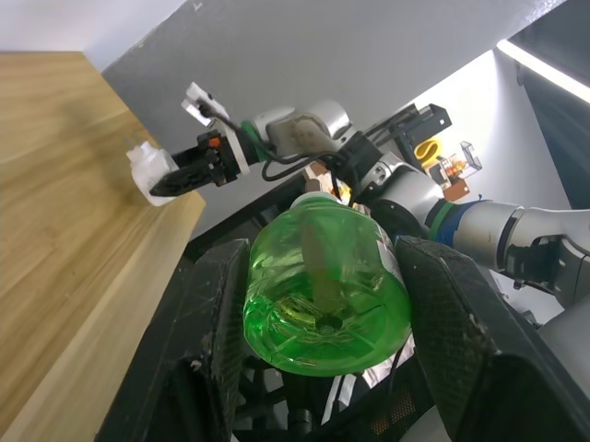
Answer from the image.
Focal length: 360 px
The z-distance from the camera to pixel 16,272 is 28.5 centimeters.
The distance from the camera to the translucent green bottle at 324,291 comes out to 8.5 centimeters.
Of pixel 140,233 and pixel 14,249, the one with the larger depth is pixel 140,233.
